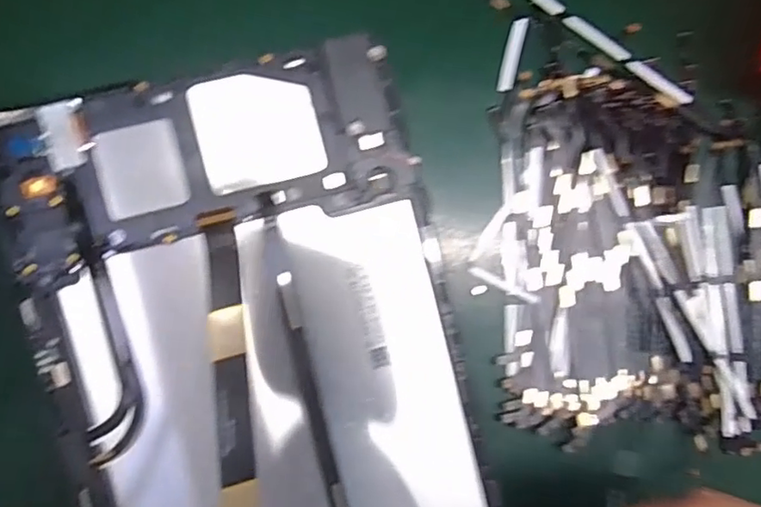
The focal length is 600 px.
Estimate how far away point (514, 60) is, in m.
0.26
